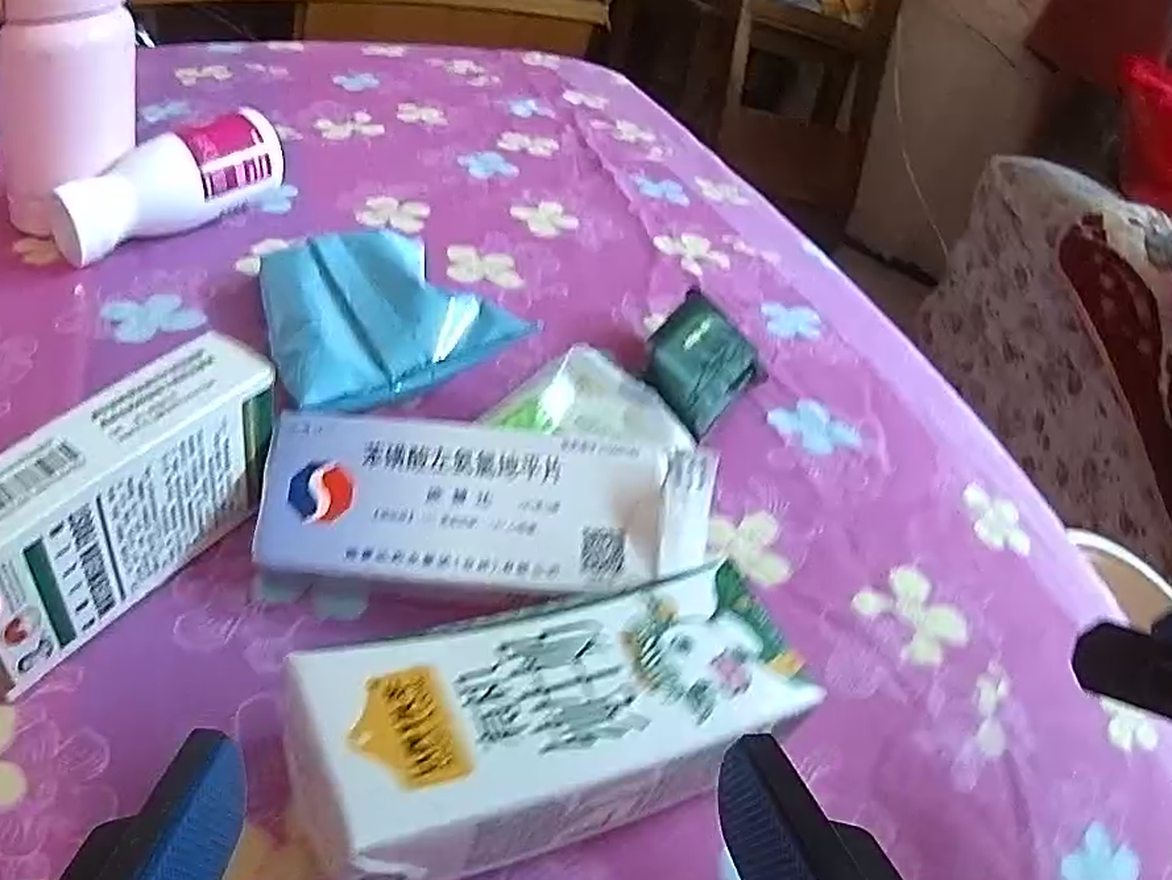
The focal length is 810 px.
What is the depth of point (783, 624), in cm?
24.8
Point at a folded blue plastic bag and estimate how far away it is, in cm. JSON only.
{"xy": [375, 321], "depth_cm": 28.2}
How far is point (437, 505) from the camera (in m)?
0.219
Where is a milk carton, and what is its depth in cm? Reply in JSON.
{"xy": [533, 730], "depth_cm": 16.4}
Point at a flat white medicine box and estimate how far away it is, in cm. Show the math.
Location: (480, 505)
Opposite edges: (264, 486), (707, 533)
Span in pixels = √((707 − 264)² + (533 − 486)²) = 445 px
Real span ≈ 12.3 cm
Depth = focal length × real span ÷ span in pixels = 810 × 12.3 ÷ 445 = 22.4 cm
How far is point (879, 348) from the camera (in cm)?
39.2
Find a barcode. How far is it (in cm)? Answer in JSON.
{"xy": [11, 491], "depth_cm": 16.6}
